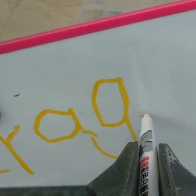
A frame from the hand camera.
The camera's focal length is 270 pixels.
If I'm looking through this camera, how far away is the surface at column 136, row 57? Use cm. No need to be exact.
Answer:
That's 17 centimeters.
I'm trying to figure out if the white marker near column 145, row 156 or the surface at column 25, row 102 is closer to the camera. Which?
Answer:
The white marker near column 145, row 156 is closer to the camera.
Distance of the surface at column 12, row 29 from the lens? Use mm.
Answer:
Looks like 547 millimeters.
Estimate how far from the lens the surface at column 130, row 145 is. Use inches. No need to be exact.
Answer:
Roughly 5 inches from the viewpoint.
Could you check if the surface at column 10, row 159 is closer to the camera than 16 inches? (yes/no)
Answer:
yes
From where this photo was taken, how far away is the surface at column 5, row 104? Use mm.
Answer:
Its depth is about 198 millimeters.
